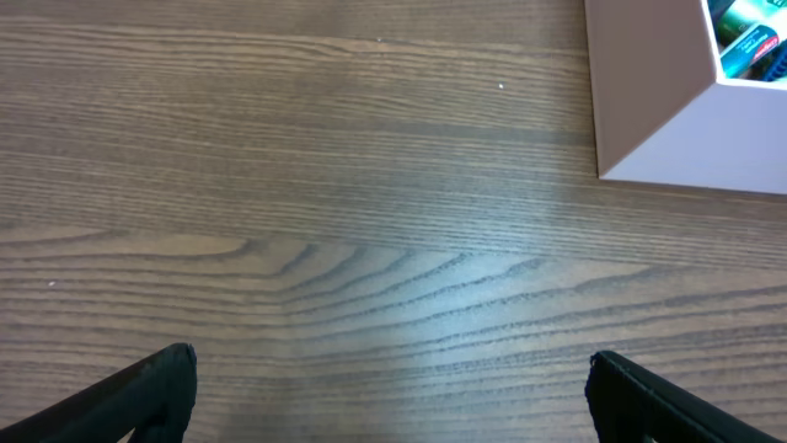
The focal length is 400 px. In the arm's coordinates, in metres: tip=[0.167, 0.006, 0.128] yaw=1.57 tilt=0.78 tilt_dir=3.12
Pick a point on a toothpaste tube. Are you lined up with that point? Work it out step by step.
Toothpaste tube: at (760, 38)
Spot straight below the gripper: (387, 361)
Gap right in the image ≈ 0.236 m
Gap up in the image ≈ 0.197 m
Image right, in the arm's axes = (cos(yaw), sin(yaw)) = (cos(1.57), sin(1.57)) = (0.001, 1.000)
Image up, in the arm's axes = (-sin(yaw), cos(yaw)) = (-1.000, 0.001)
Move = gap right · image right + gap up · image up = 0.236 · (0.001, 1.000) + 0.197 · (-1.000, 0.001) = (-0.197, 0.236) m
Goal = tip + move = (0.167, 0.006) + (-0.197, 0.236) = (-0.030, 0.242) m
Distance to move = √((-0.197)² + 0.236²) = 0.307 m
Lined up (within 0.02 m)? 0.307 ≥ 0.02, so no
